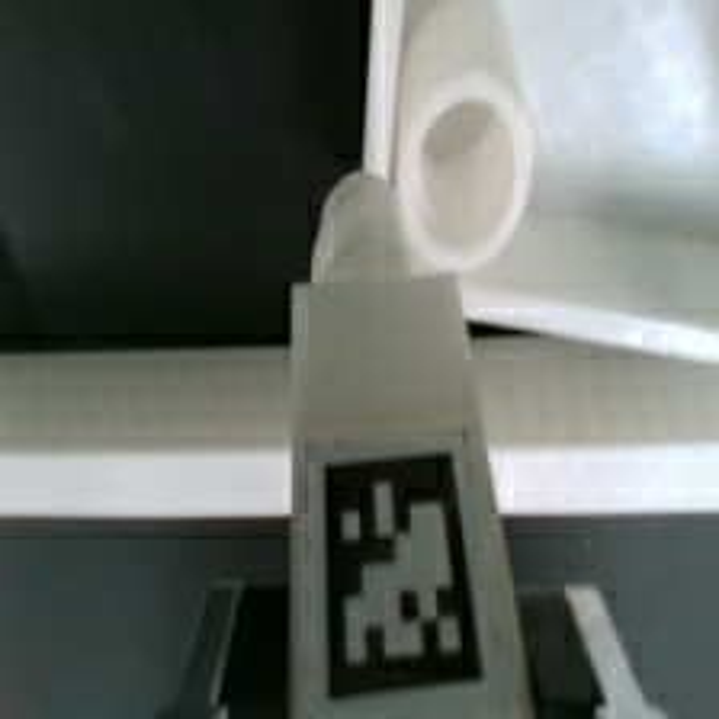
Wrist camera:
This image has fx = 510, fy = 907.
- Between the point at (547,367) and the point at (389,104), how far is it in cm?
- 9.2 centimeters
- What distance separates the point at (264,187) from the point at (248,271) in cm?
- 2.2 centimeters
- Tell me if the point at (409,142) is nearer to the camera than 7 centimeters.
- No
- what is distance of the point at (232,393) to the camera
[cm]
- 18.7 centimeters
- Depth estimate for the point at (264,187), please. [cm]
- 17.0 centimeters
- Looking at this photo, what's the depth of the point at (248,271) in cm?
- 18.4 centimeters
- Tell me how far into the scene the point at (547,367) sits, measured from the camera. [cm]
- 18.1 centimeters
